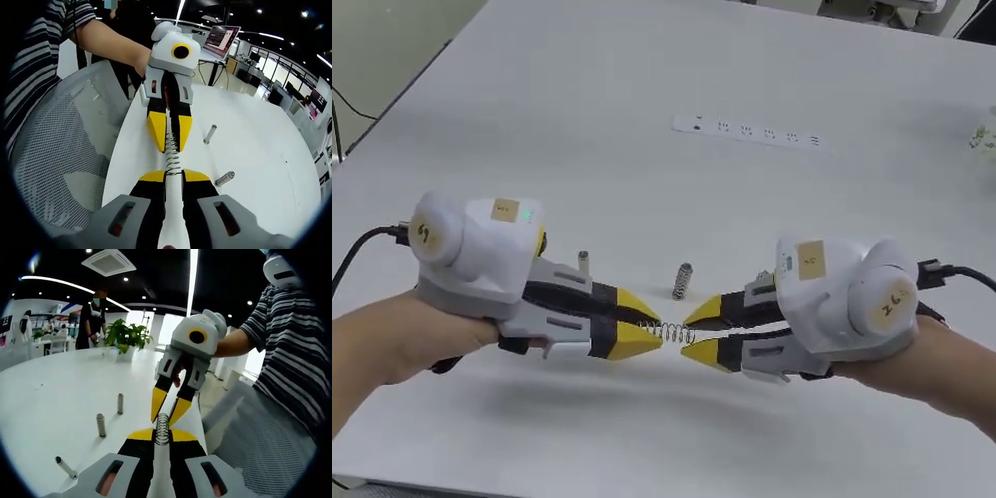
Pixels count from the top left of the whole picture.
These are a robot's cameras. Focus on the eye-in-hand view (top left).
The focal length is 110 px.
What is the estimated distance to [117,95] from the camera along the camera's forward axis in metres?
0.30

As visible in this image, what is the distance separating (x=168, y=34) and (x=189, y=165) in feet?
0.80

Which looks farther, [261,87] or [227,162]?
[261,87]

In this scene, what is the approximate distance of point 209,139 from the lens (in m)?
0.26

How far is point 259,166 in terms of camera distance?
0.22 metres

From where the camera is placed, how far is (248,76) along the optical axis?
350.3 centimetres

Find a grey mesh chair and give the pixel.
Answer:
(62, 150)

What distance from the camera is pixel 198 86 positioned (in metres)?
0.53

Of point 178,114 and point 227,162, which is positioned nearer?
point 178,114

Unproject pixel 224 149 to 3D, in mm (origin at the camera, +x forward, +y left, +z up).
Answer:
(258, -141, -70)

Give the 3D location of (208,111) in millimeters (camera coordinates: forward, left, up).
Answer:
(376, -137, 42)

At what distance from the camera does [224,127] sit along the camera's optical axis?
322 millimetres

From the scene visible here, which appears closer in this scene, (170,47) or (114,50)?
(170,47)

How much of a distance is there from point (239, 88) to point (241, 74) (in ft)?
4.68

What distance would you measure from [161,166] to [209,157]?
4.48 inches

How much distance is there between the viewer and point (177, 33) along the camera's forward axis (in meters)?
0.13

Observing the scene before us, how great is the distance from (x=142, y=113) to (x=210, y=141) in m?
0.21

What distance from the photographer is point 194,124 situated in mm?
314
